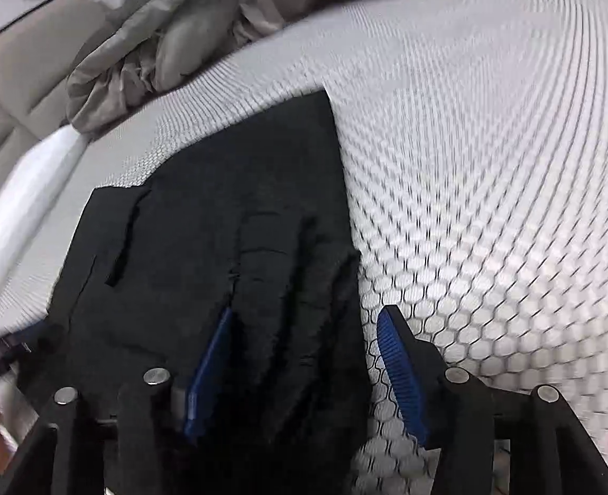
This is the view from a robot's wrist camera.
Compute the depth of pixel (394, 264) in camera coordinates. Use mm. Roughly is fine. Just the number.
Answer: 143
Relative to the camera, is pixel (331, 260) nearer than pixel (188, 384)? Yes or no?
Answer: No.
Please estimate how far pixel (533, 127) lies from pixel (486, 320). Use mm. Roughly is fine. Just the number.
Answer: 120
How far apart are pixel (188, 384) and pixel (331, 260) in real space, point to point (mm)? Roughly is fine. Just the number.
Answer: 92
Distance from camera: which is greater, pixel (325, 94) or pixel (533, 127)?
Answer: pixel (325, 94)
